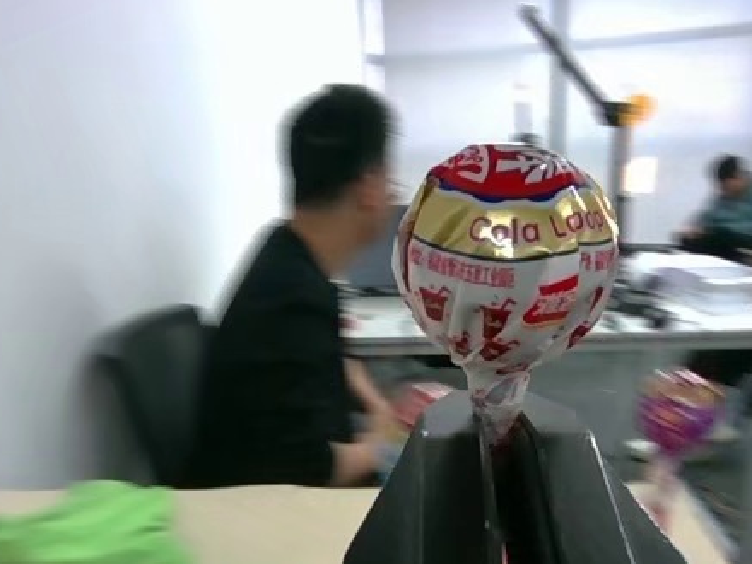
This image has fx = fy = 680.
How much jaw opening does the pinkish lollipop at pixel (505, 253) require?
~1.1 in

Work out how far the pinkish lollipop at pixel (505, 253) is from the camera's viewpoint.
~3.0 in

